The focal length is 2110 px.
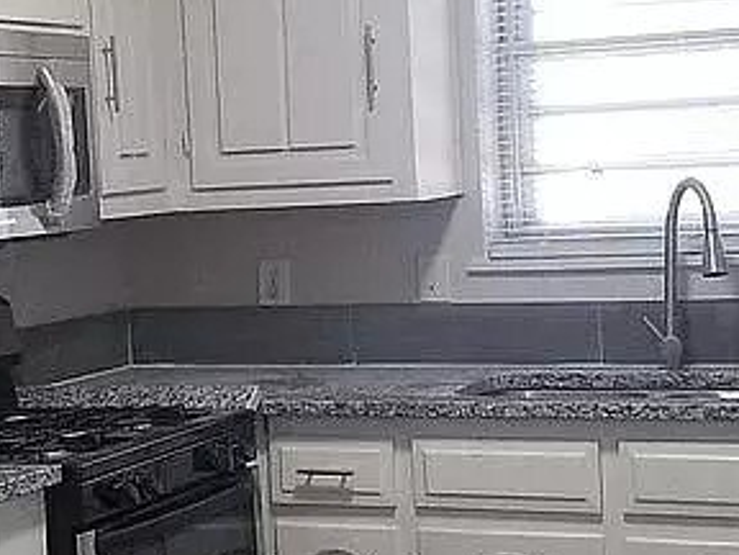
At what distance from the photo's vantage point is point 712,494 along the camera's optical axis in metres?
4.04

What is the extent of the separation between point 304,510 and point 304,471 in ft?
0.28

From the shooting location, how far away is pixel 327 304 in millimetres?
4947

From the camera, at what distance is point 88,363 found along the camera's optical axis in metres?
4.90

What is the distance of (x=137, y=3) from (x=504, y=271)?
1.02 meters

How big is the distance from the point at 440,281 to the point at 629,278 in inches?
17.4

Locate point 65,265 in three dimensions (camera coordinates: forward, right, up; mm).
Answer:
(4815, -699, 27)

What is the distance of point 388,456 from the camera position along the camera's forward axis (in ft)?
14.0

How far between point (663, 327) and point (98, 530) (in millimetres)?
1526

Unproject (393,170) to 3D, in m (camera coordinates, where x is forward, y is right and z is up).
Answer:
(4.53, 0.05, 0.23)

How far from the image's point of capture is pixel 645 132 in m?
4.69

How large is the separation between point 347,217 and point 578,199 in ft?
1.78

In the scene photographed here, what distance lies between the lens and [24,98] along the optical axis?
403cm

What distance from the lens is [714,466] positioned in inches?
159

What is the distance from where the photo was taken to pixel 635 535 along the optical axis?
4104 mm

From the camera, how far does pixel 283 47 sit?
15.1 ft

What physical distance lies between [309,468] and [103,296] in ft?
2.99

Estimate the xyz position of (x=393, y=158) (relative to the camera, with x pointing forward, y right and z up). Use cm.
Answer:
(453, 5, 25)
